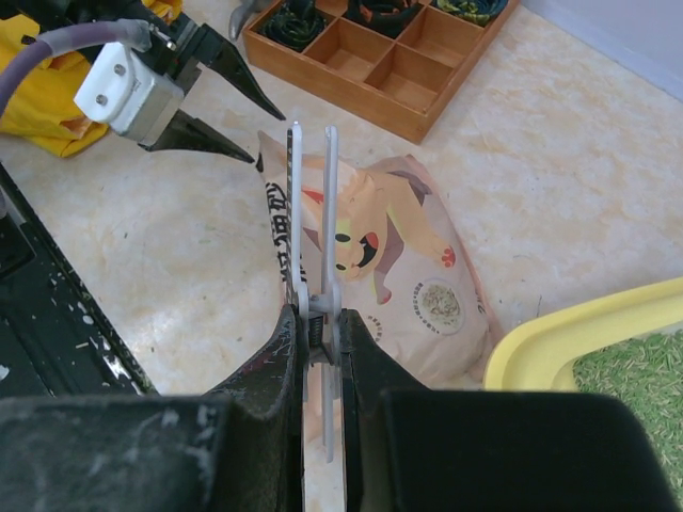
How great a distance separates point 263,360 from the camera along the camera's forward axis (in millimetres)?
94

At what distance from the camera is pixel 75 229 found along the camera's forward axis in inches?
17.76

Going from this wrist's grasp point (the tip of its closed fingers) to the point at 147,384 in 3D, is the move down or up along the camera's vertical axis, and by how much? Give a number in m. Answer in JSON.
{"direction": "down", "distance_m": 0.095}

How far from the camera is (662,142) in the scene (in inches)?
20.16

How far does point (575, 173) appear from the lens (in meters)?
0.490

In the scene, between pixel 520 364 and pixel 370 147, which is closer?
pixel 520 364

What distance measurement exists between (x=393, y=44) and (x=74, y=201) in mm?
416

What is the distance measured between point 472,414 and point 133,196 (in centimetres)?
50.8

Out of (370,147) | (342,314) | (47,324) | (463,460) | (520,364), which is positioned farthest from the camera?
(370,147)

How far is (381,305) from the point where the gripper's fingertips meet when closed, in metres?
0.201

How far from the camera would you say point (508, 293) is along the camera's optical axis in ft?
1.395

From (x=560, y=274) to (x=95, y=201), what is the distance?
51.4cm

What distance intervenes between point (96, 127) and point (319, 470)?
0.550 metres

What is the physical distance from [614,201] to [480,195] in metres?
0.154

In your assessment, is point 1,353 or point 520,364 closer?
point 520,364

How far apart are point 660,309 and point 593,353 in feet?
0.374

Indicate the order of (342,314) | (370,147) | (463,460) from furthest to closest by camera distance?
1. (370,147)
2. (342,314)
3. (463,460)

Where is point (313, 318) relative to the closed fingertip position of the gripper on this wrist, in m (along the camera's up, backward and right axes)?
(0.002, 0.016, -0.005)

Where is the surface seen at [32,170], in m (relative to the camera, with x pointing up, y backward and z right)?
(0.105, -0.484, -0.362)

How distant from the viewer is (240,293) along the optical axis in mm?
422

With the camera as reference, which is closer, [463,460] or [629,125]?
[463,460]

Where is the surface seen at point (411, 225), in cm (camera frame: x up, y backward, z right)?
(3.1, -38.1, 6.4)

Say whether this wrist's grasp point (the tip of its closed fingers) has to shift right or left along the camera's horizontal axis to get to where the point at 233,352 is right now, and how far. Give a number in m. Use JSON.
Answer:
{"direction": "left", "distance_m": 0.099}

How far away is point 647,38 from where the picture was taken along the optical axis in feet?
1.823

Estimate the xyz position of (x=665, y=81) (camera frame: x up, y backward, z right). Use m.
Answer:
(0.238, -0.554, 0.434)

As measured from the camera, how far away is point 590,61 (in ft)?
1.873

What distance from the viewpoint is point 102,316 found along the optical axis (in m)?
0.410
